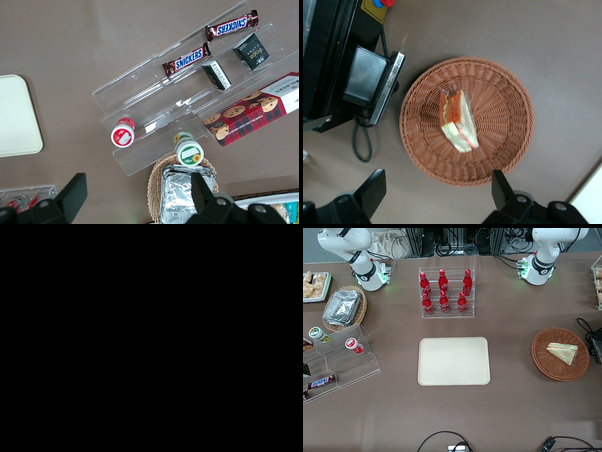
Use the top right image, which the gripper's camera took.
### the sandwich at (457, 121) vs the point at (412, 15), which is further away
The point at (412, 15)

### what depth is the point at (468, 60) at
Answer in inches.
14.4 inches

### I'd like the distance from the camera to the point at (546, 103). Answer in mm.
441 millimetres

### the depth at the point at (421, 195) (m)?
0.492 metres

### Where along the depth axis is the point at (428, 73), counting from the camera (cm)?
37.2 centimetres

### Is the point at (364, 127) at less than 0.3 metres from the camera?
Nope

